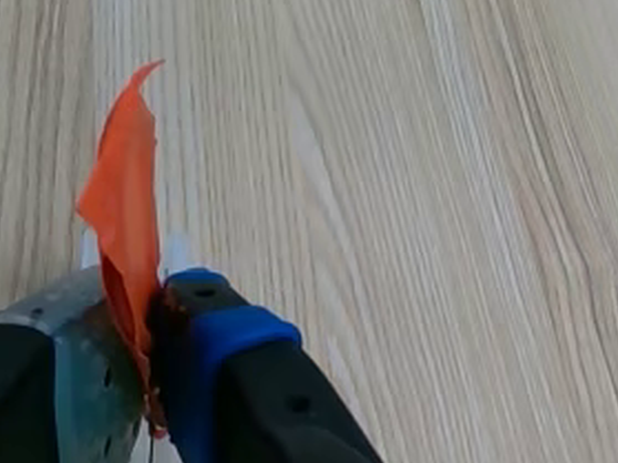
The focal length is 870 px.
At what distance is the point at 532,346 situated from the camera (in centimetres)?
31.3

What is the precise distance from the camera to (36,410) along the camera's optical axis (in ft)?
0.316

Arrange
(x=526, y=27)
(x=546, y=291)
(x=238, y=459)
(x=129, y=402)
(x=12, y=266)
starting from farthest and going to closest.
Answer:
(x=526, y=27), (x=546, y=291), (x=12, y=266), (x=129, y=402), (x=238, y=459)

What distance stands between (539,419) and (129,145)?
22.6 centimetres

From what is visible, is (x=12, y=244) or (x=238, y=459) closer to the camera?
(x=238, y=459)

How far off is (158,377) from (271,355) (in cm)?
2.7

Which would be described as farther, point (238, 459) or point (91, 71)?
point (91, 71)

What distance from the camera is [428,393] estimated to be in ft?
0.973

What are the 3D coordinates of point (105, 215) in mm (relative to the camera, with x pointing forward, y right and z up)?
(107, -26, 2)

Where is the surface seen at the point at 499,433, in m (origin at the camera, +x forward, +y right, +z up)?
(0.294, 0.064, -0.068)

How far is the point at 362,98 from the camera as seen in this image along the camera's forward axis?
354mm

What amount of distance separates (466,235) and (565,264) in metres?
0.039

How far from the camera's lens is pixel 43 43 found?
0.336 m

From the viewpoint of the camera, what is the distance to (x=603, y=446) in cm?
30.0

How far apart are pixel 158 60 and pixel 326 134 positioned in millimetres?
72

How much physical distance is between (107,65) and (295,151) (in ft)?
0.266

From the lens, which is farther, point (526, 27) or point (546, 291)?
point (526, 27)

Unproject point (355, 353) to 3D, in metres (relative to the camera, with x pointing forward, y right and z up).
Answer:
(0.298, 0.016, -0.042)

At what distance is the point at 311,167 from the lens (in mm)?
333

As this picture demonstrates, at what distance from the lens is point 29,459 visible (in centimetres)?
9.5

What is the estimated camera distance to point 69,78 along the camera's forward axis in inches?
13.01

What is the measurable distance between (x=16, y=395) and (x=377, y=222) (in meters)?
0.244

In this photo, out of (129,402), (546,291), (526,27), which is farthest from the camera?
(526,27)
